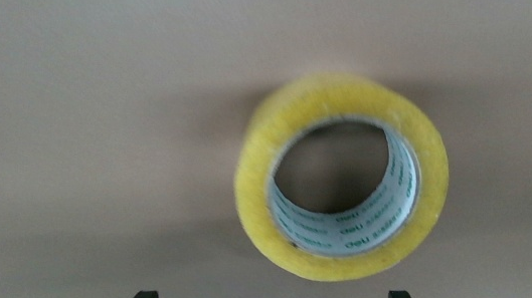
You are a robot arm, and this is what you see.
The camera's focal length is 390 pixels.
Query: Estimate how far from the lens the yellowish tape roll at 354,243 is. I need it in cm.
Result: around 22.8 centimeters
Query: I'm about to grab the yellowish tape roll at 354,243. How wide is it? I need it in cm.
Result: around 11.1 centimeters
